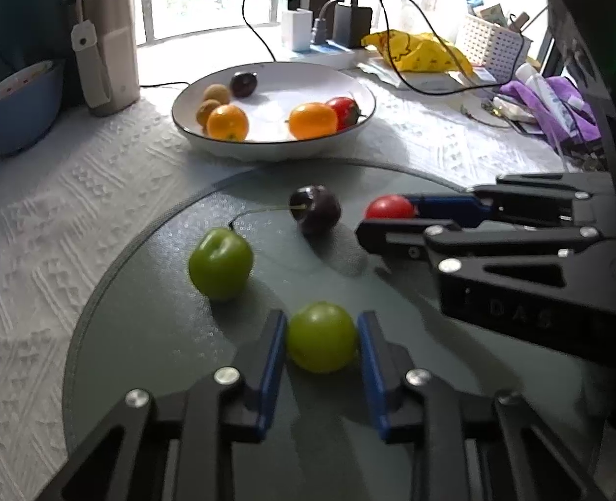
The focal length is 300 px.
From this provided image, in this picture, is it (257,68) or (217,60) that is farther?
(217,60)

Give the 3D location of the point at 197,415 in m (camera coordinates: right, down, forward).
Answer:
(-0.028, 0.040, 0.062)

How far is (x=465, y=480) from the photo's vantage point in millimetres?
40

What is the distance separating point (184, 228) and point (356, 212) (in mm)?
106

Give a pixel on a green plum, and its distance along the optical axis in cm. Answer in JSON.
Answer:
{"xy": [321, 346], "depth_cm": 10.8}

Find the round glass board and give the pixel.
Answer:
[150, 371]

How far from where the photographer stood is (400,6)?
4.766ft

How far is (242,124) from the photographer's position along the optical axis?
207 millimetres

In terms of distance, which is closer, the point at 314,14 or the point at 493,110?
the point at 493,110

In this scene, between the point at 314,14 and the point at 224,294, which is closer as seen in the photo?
the point at 224,294

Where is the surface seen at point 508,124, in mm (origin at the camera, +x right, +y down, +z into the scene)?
(257, -161, 300)

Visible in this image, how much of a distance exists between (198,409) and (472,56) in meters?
0.53

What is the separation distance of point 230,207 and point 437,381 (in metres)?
0.15

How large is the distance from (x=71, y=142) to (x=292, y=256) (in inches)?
11.21

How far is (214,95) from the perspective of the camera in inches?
9.56

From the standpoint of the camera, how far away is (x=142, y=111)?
27.3 centimetres

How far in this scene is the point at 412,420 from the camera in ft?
0.21

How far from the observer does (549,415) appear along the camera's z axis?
104 millimetres

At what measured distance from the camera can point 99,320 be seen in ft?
0.42
